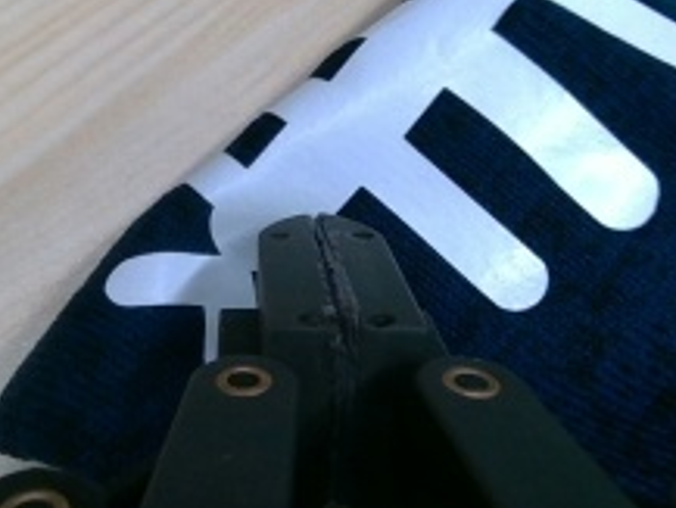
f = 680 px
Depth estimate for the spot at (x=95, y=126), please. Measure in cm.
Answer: 14.6 centimetres
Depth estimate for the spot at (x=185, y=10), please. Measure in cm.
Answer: 16.6 centimetres
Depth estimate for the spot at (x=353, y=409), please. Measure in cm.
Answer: 8.3 centimetres
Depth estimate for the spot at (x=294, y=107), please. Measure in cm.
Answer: 15.5 centimetres
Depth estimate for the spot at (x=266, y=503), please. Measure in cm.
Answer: 5.5 centimetres
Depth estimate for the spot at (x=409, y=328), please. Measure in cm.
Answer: 8.3 centimetres
